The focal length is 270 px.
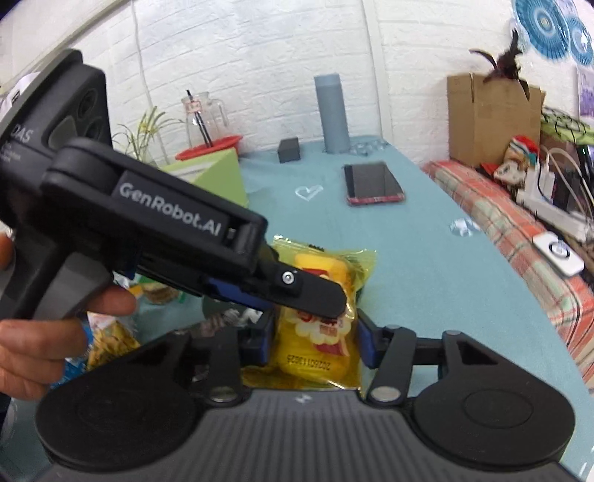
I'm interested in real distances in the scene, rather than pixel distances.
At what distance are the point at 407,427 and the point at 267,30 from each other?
2.746 ft

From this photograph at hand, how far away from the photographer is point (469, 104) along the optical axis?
0.551m

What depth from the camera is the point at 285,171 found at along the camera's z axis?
21.16 inches

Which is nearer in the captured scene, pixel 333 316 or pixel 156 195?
pixel 156 195

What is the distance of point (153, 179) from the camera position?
64mm

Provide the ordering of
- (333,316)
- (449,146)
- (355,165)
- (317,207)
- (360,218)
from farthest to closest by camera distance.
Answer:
(449,146) → (355,165) → (317,207) → (360,218) → (333,316)

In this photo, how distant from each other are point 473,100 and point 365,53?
313 millimetres

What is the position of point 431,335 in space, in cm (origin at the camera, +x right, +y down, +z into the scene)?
(8.6, 6.2, 16.9)

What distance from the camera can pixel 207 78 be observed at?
0.656m

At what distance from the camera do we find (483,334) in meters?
0.157

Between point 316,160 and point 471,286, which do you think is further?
point 316,160

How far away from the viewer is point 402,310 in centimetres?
19.5

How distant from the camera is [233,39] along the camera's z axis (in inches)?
23.49

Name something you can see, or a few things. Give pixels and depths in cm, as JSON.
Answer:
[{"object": "yellow pack", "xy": [111, 341], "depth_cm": 16.5}, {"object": "table", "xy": [427, 230], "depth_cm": 27.7}]

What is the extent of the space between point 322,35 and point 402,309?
28.95 inches

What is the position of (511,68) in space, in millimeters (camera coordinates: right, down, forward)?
(525, -457, 448)

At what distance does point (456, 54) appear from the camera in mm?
580

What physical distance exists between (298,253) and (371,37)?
2.397 ft
